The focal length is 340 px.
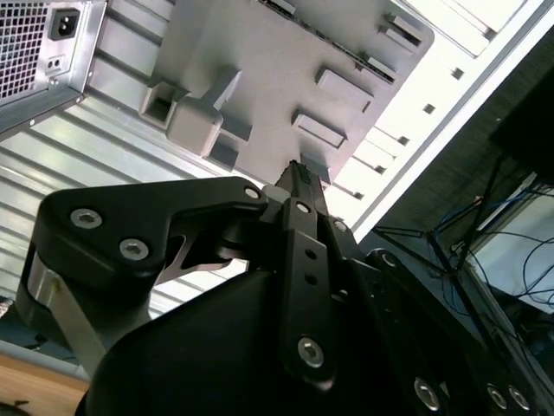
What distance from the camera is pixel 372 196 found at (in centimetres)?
40.2

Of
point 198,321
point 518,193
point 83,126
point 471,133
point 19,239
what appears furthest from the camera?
point 471,133

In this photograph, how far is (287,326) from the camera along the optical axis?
0.227 ft

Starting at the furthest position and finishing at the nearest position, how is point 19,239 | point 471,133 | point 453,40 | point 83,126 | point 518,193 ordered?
point 471,133, point 518,193, point 19,239, point 83,126, point 453,40

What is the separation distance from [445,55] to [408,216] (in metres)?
1.112

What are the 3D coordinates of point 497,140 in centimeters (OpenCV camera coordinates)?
(75.4, -21.9, 115.7)

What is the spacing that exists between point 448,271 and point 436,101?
35.24 inches

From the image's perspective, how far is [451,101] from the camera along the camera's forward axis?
0.341 meters

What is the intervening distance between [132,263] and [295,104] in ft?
0.966

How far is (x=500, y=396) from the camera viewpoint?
0.269ft

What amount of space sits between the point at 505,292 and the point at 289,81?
4.875 feet

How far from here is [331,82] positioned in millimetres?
318

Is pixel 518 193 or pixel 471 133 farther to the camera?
pixel 471 133

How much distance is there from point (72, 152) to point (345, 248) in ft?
1.237

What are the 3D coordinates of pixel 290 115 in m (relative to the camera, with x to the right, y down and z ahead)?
(0.015, -0.090, 0.347)

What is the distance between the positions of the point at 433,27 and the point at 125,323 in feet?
1.137

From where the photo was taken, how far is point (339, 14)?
0.297m

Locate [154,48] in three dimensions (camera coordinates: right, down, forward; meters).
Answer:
(-0.116, -0.150, 0.325)

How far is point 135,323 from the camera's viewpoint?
7.4 centimetres

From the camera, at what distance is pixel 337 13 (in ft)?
0.974

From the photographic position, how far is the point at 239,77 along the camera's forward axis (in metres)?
0.329

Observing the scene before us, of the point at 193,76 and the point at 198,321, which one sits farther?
the point at 193,76
